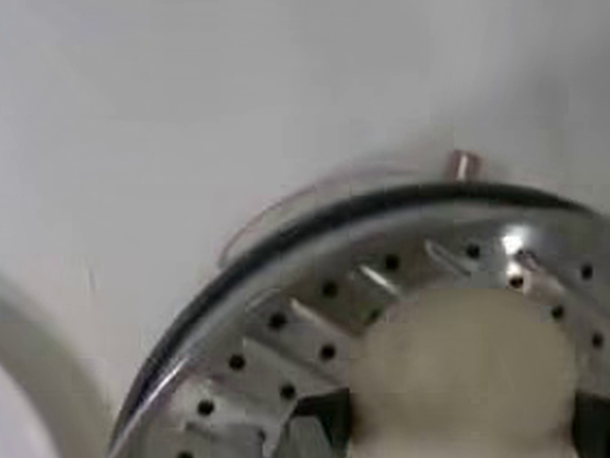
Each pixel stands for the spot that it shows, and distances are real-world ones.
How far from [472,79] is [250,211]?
0.158m

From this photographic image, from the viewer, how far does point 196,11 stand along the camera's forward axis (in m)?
0.421

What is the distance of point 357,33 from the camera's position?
43.0 centimetres

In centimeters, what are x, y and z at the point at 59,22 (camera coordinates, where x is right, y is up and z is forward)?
(-12.8, 11.0, 41.4)

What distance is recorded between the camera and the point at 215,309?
0.268 meters

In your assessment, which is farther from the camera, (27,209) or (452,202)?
(27,209)

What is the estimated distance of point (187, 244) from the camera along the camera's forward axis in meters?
0.437

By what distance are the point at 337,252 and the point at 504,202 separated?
6.2cm

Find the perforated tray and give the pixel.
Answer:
[593,302]

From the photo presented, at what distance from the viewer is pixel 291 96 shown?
1.415 feet

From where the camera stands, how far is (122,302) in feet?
1.435

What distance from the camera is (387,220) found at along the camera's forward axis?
9.75 inches

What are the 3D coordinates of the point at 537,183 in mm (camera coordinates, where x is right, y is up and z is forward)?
(151, 30, 450)

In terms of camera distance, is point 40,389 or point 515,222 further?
point 40,389

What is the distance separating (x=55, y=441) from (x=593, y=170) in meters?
0.365

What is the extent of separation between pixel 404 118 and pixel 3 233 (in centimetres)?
23.5

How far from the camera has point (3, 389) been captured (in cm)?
41.8
